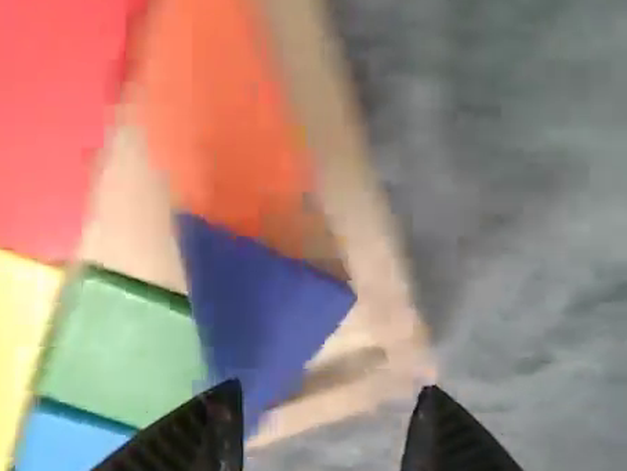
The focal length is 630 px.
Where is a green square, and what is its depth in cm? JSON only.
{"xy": [122, 361], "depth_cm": 14.4}
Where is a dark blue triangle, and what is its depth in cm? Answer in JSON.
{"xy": [267, 310], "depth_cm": 13.7}
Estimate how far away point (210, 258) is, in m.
0.131
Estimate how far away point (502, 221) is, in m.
0.134
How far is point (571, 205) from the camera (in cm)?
13.2
